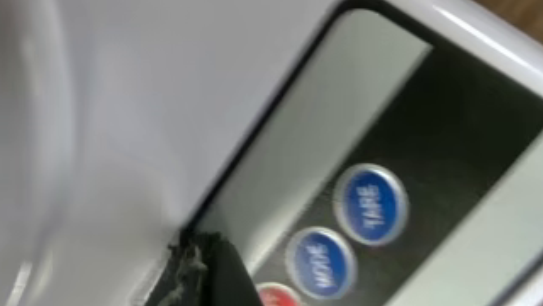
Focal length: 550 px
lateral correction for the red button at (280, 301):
Right.
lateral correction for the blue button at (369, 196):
Right.
